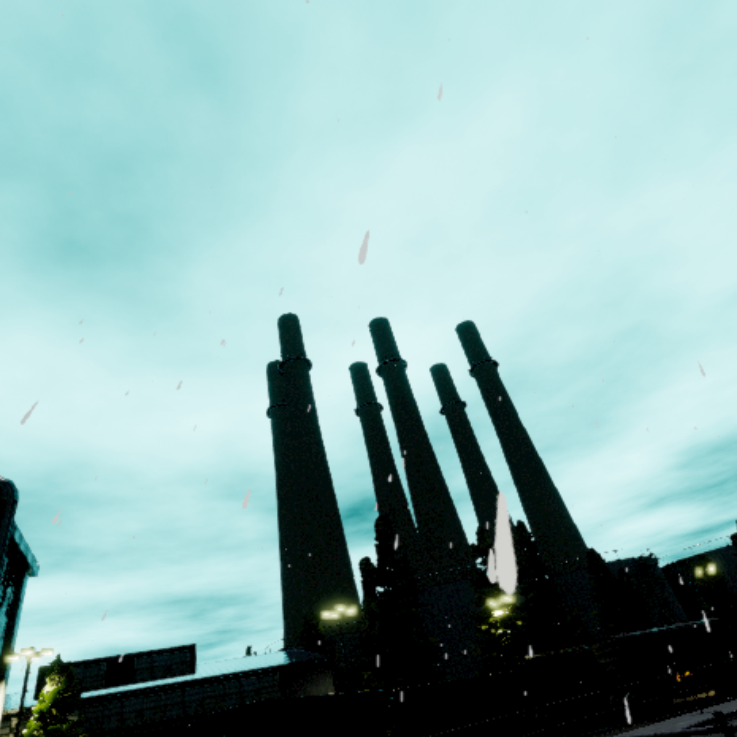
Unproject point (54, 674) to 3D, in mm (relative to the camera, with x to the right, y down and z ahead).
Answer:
(-19292, 18527, 31096)

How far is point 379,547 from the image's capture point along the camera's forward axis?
170 ft

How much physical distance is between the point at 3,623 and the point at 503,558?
41418 mm

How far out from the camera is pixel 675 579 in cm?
7431

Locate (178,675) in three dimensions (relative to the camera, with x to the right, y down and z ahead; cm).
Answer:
(-1441, 2278, 3874)

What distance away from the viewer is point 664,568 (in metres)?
75.7

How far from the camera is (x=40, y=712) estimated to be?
2966cm

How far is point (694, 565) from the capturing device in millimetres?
72870

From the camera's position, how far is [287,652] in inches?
1889

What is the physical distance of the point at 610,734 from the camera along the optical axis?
115 ft

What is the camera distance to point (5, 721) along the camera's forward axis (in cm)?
3205

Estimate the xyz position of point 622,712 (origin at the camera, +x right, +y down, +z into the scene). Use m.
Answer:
(17.72, 24.14, 39.27)

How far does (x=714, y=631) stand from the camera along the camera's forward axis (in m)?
43.2
